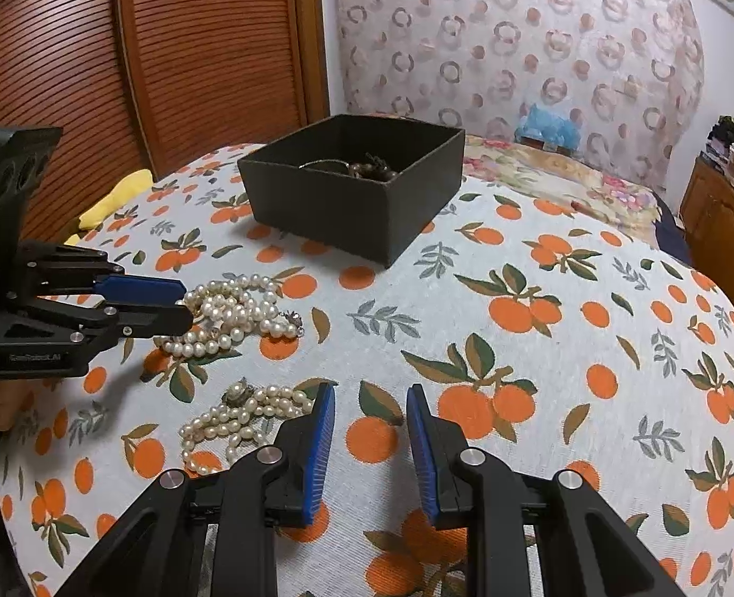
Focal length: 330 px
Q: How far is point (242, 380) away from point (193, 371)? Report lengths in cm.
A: 3.3
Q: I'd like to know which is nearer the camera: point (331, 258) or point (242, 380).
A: point (242, 380)
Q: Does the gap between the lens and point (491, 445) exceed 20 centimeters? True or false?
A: False.
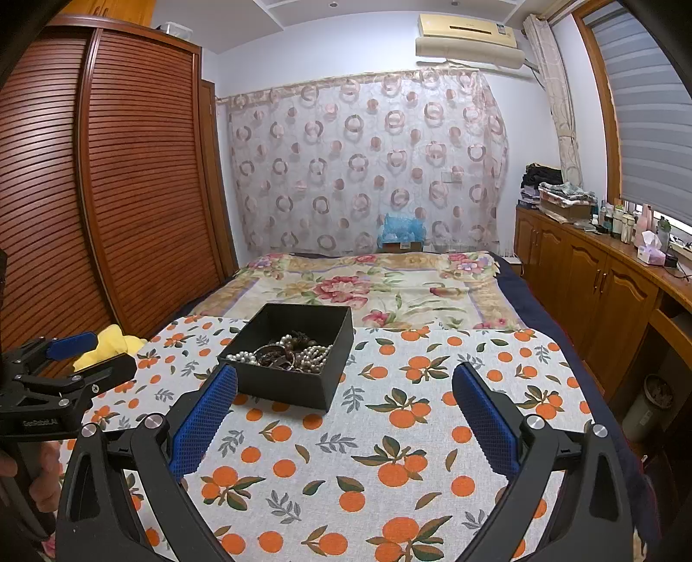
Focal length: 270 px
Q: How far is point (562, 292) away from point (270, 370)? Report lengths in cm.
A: 169.5
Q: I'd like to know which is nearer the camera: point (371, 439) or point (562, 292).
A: point (371, 439)
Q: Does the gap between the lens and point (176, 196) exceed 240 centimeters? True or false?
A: False.
